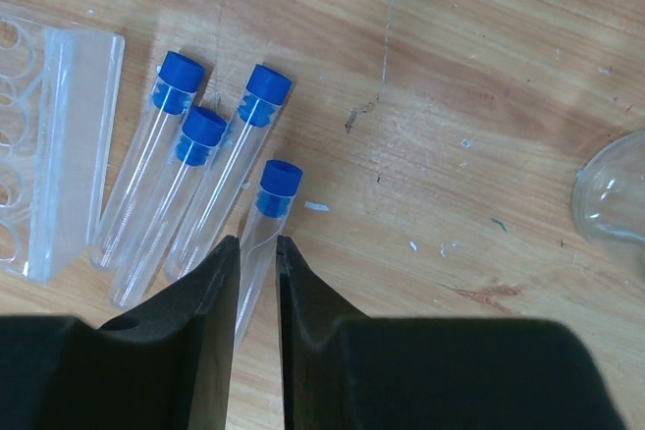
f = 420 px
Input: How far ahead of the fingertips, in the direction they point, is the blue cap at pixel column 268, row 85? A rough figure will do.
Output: About 3 centimeters
